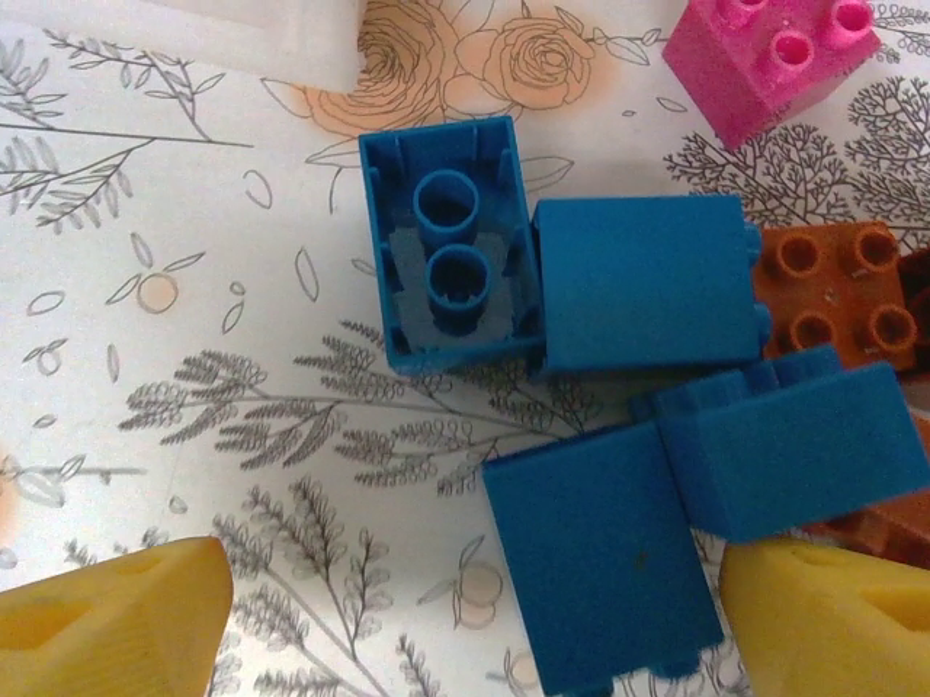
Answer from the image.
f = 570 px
Suppose the picture is rotated 270 degrees clockwise. Is the pink brick at <753, 61> then in the top or bottom half?
[a] bottom
[b] top
[b] top
To guide a person at the camera from the blue lego at <457, 267> to the pink brick at <753, 61>, do I say go right or left?
[a] left
[b] right
[b] right
